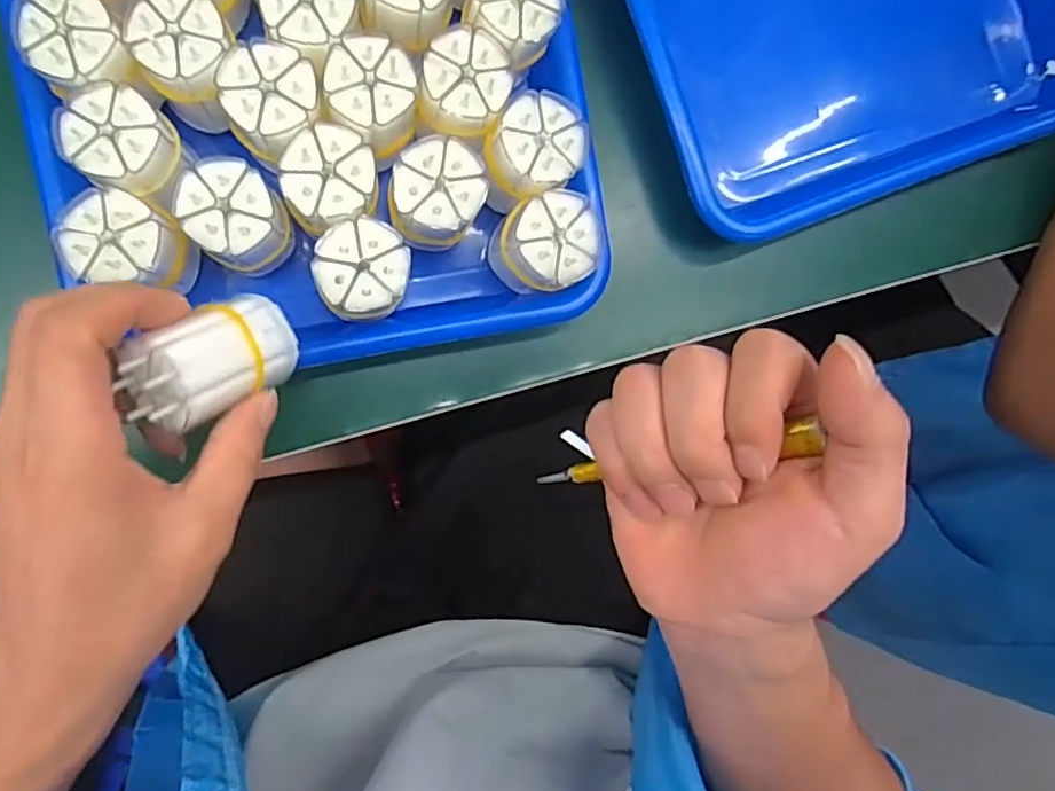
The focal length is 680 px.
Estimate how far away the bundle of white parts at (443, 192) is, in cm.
30.4
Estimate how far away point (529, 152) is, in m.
0.289
